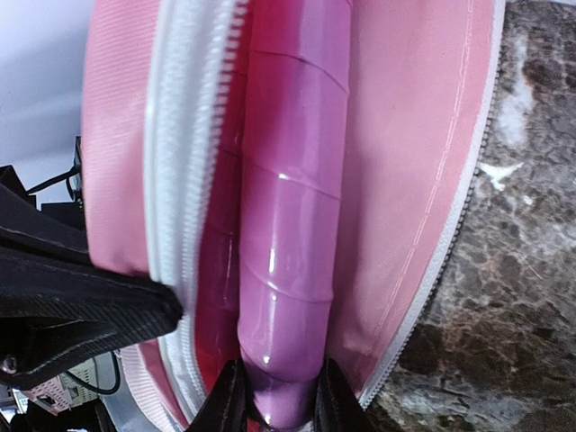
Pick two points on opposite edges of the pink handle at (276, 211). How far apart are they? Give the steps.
Physical size ≈ 2.4 cm
Edges: (242, 209), (338, 215)
Size in pixels = √((338 - 242)² + (215 - 209)²) = 96 px
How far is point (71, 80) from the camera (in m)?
0.378
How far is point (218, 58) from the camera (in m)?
0.039
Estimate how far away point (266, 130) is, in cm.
6.8
